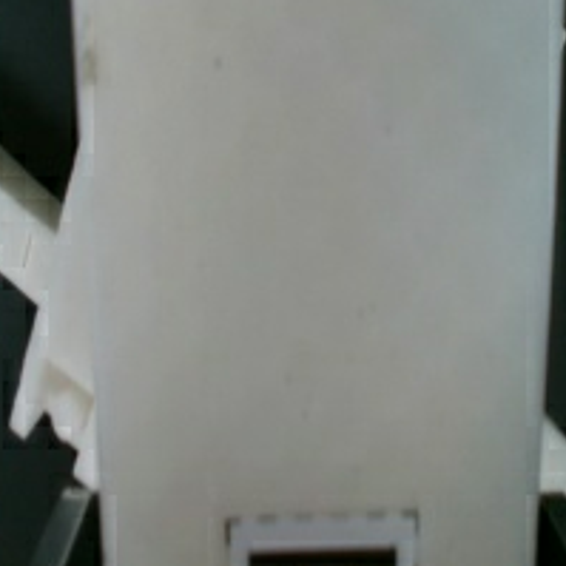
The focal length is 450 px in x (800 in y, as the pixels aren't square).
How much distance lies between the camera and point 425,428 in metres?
0.07

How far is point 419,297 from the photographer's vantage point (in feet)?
0.21

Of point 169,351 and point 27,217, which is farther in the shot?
point 27,217

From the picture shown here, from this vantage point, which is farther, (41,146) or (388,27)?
(41,146)

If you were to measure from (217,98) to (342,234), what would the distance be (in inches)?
0.80

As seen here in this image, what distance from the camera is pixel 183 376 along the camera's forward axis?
0.07 meters

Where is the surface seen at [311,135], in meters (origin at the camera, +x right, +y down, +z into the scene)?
(0.004, -0.011, 0.062)

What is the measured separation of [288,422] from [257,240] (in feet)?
0.05

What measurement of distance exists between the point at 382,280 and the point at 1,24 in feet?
0.74

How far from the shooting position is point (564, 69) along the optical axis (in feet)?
0.75

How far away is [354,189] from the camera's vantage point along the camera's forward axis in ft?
0.20

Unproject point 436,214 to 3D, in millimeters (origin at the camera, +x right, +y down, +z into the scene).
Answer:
(21, -5, 63)

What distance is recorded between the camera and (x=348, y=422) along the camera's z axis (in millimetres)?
65

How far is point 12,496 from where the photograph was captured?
244 mm

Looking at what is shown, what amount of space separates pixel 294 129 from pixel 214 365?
0.072ft

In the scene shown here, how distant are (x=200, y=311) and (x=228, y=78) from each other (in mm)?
19

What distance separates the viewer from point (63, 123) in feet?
0.73

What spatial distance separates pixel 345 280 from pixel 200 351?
2.2 centimetres

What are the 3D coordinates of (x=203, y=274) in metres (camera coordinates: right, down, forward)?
(-0.011, -0.001, 0.063)

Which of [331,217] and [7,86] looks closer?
[331,217]

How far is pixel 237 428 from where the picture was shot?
0.215ft
